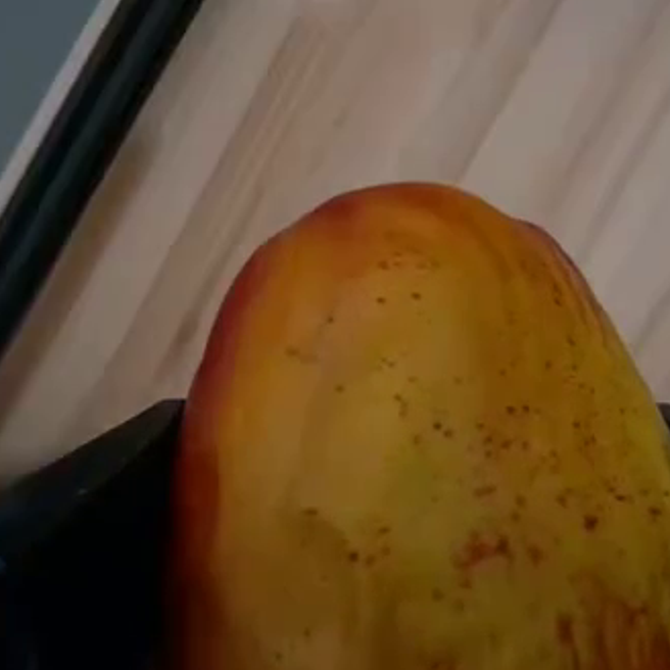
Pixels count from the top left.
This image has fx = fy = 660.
**Question:** What is the fingertip distance to the orange-yellow fruit at (444,532), in m?
**Answer:** 0.044

